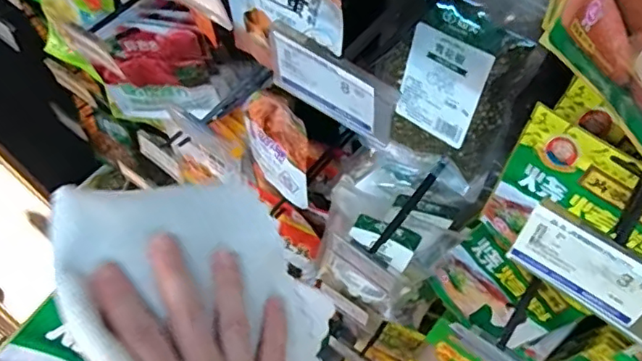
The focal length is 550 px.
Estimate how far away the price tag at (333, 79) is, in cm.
30.0
